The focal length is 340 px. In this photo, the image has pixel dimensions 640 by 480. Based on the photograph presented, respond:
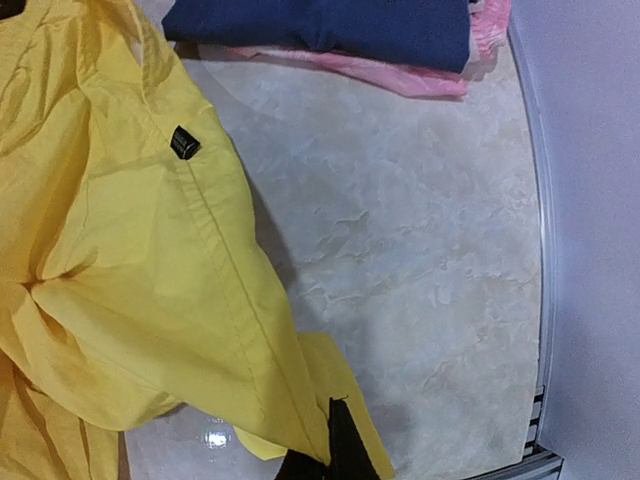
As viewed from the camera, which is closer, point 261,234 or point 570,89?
point 261,234

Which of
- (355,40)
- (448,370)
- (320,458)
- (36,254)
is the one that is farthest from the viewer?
(448,370)

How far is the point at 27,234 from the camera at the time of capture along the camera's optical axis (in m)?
0.184

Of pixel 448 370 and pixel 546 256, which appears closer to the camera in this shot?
pixel 448 370

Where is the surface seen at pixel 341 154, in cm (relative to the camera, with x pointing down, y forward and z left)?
(-6.9, 27.6, -1.6)

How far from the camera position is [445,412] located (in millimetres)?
266

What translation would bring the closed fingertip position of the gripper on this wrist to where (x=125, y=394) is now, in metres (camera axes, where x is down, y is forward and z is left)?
(0.057, 0.102, 0.139)

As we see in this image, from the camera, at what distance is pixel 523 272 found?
0.290m

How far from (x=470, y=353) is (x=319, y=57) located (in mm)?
292

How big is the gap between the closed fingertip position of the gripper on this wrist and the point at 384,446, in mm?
215

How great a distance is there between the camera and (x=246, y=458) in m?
0.240

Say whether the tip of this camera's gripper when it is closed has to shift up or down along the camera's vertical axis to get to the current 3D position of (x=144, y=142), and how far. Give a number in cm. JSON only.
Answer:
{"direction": "up", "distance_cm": 11.6}

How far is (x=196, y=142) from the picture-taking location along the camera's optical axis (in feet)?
0.582

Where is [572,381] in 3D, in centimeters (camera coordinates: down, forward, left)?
(15.0, 26.9, -26.3)

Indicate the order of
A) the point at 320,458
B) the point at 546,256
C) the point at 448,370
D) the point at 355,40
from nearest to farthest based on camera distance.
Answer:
the point at 320,458 < the point at 355,40 < the point at 448,370 < the point at 546,256

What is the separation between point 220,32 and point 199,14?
2.9 cm

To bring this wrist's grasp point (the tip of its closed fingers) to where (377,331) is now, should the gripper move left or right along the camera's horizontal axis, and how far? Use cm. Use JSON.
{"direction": "right", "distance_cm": 4.4}

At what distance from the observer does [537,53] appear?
336mm

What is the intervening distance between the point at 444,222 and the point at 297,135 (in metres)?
0.145

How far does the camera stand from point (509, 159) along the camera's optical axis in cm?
30.0

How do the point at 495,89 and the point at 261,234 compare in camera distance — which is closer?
the point at 261,234

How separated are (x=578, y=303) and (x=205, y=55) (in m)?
0.437

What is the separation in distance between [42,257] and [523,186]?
429mm

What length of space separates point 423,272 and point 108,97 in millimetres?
288

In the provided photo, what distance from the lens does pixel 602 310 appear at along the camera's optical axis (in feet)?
0.811

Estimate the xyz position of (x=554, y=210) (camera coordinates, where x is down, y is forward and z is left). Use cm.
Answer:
(-3.0, 30.2, -24.5)

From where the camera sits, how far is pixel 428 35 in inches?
9.76
